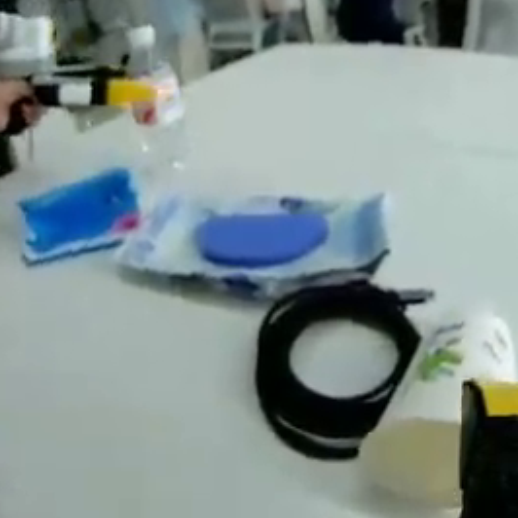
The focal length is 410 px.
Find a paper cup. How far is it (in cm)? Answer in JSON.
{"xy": [441, 400], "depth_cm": 12.8}
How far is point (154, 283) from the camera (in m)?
0.326
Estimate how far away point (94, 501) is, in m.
0.169
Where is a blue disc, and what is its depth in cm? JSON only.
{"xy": [261, 238], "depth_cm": 32.6}
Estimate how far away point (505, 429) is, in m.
0.065
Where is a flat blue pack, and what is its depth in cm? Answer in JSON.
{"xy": [76, 215], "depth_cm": 40.3}
